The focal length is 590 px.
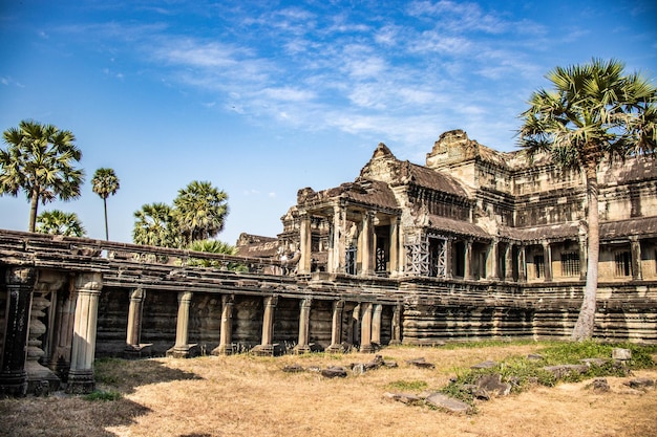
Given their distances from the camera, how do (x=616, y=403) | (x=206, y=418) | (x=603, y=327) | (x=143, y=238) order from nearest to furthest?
(x=206, y=418)
(x=616, y=403)
(x=603, y=327)
(x=143, y=238)

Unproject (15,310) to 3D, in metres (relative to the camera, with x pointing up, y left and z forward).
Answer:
(-1.81, 6.15, 11.53)

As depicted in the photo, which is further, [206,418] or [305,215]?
[305,215]

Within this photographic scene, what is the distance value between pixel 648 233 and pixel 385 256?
44.9ft

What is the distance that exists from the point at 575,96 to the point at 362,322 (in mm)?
13642

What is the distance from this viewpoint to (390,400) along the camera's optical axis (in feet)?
45.4

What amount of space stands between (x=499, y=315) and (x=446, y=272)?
379cm

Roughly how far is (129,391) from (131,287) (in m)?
5.72

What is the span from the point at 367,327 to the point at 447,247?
8.70m

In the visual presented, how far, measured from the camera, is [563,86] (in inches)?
1030

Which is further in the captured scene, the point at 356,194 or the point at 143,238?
the point at 143,238

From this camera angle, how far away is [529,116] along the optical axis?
27.1m

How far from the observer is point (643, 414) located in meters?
12.5

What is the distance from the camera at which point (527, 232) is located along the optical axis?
123ft

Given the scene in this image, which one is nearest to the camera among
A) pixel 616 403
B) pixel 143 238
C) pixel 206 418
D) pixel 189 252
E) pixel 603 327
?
pixel 206 418

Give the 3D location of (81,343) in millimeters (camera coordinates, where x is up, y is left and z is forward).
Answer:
(-2677, 5298, 12594)

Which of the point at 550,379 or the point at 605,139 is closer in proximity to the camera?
the point at 550,379

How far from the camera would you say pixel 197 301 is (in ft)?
67.9

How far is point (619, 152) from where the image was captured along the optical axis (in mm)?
26594

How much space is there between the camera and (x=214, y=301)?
21.1 metres

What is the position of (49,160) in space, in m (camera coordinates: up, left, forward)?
(2.96, 14.29, 30.12)

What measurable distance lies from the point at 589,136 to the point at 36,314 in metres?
22.2

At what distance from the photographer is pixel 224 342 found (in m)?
20.3
